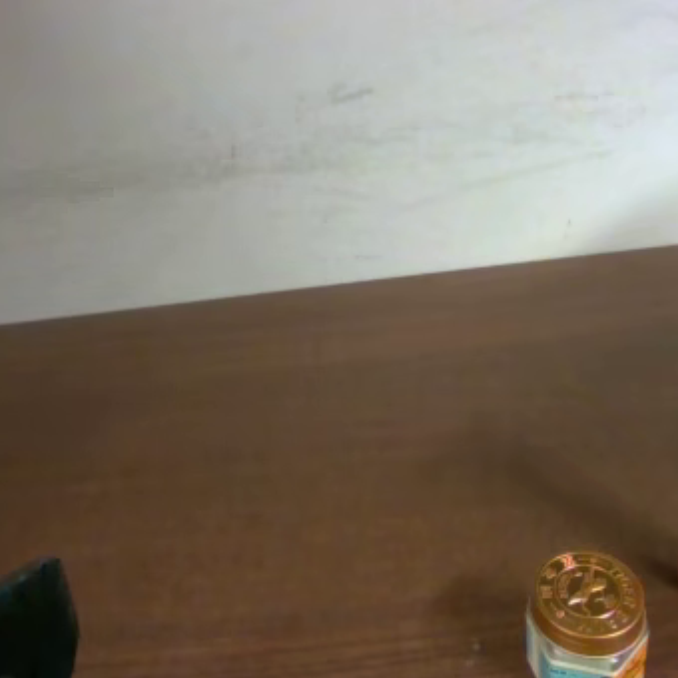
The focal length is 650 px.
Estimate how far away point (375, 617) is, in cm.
29.4
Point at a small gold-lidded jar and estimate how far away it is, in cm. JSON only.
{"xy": [587, 617], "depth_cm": 22.0}
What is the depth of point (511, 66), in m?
0.548
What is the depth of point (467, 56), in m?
0.544
